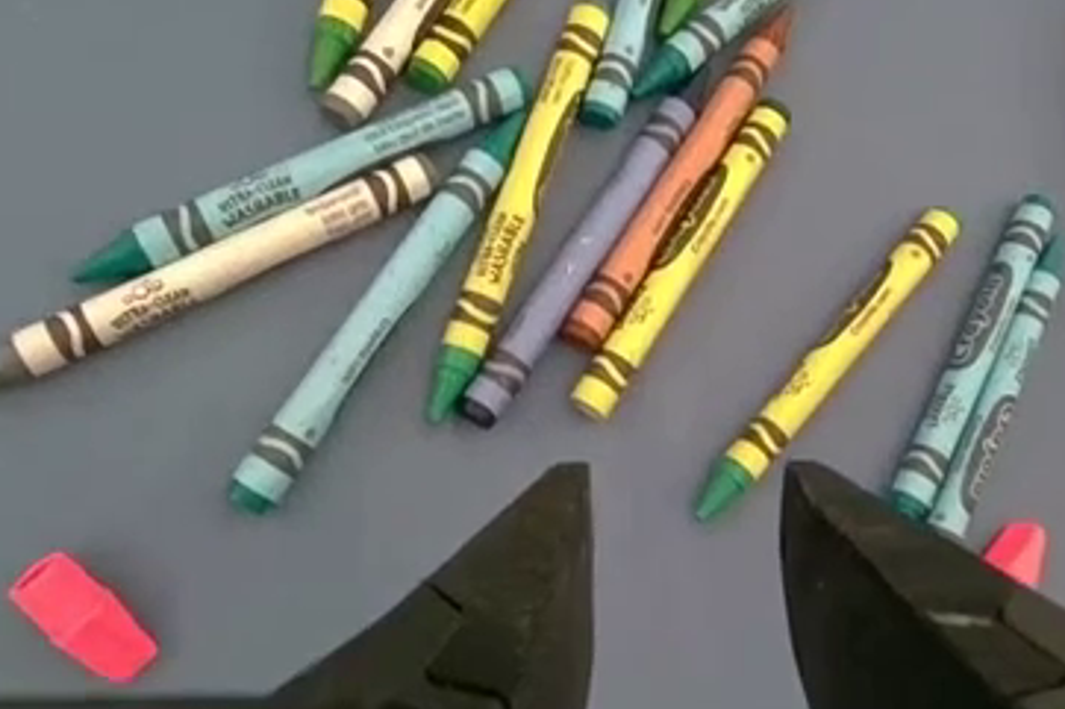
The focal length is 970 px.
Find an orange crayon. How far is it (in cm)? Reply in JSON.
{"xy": [598, 310], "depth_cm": 19.2}
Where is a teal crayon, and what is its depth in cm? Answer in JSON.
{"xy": [266, 475], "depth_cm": 16.9}
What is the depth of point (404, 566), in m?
0.181
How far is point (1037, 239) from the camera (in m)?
0.223
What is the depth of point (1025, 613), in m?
0.071
